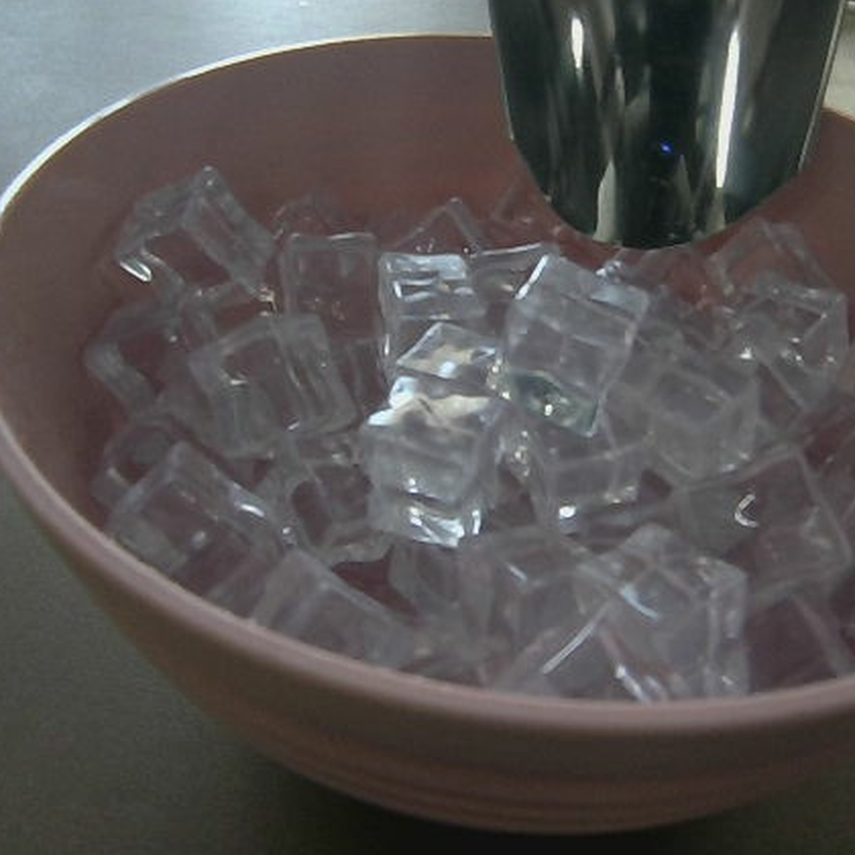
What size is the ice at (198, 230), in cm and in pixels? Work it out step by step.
Real size ~ 3.0 cm
Opposite edges: (122, 232), (262, 229)
Apparent size = sqrt((262 - 122)**2 + (232 - 229)**2) = 140 px
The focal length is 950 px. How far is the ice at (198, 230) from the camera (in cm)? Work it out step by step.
Depth = focal length * real size / apparent size = 950 * 3.0 / 140 = 20.4 cm
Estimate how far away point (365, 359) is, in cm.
20.6
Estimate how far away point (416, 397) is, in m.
0.188
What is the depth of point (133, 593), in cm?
11.5
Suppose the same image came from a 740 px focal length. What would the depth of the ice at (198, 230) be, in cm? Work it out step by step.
Depth = focal length * real size / apparent size = 740 * 3.0 / 140 = 15.9 cm
